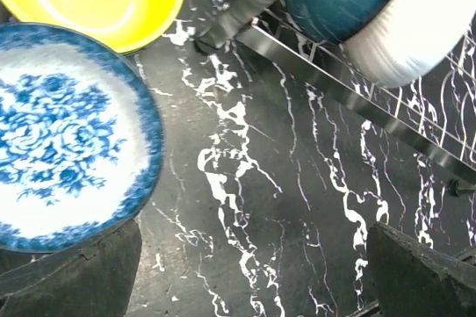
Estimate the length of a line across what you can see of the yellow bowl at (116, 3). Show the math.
Physical size ≈ 9.6 cm
Opposite edges: (10, 10), (179, 10)
Size in pixels = 179 - 10 = 169 px
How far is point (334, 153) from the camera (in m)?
0.409
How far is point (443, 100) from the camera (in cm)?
49.6
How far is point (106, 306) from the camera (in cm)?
11.7
